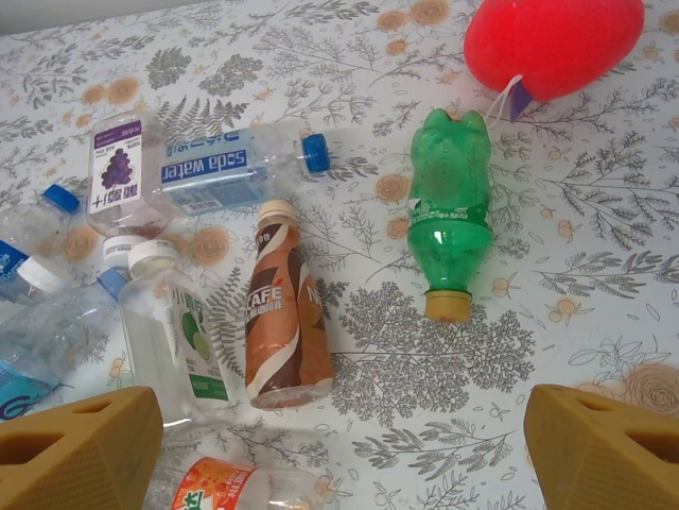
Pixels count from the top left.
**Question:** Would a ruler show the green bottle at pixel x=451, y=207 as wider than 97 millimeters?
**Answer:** no

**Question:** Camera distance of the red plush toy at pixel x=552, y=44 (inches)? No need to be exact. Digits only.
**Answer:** 12

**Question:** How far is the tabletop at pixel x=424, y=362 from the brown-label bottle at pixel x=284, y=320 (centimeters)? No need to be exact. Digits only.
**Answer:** 11

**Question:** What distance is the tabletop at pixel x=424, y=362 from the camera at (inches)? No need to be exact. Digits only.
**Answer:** 12

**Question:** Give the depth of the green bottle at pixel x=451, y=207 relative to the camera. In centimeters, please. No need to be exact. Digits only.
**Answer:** 28

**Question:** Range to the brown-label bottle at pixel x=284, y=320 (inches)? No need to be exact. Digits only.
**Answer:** 11

